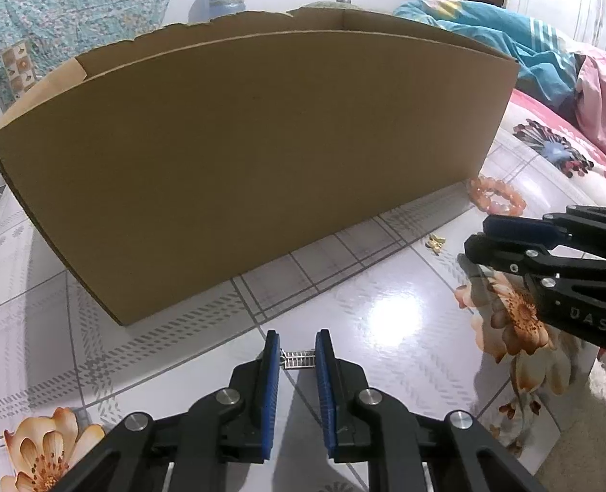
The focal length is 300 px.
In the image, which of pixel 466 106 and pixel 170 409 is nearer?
pixel 170 409

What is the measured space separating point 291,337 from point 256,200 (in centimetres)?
6.2

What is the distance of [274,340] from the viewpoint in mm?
109

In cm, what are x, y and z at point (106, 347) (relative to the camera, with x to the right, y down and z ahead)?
(-9.9, 4.9, 11.8)

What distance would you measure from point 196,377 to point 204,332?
0.072 ft

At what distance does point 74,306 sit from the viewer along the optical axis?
0.13 m

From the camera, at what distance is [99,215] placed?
8.2cm

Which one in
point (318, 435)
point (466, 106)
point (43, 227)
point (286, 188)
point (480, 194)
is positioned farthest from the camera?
point (480, 194)

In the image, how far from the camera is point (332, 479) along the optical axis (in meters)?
0.09

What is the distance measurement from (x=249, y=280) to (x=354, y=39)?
12.0 cm

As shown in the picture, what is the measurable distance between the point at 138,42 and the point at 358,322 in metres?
0.28

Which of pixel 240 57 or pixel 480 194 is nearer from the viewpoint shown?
pixel 240 57

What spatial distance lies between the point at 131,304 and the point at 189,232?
0.158 ft

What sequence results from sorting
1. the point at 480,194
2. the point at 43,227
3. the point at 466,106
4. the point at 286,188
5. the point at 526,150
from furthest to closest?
1. the point at 526,150
2. the point at 480,194
3. the point at 466,106
4. the point at 286,188
5. the point at 43,227

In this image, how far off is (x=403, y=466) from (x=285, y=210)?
0.11m

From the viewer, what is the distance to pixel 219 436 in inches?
2.38

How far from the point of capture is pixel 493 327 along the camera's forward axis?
0.436ft

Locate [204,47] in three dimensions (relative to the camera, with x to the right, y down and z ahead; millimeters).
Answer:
(-26, -55, 64)

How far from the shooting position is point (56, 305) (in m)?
0.13

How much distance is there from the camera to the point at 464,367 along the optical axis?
0.12 meters

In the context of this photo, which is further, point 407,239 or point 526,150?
point 526,150

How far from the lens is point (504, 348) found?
0.12 m

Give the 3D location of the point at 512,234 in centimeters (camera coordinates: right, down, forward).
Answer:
(12.8, -1.0, 14.8)
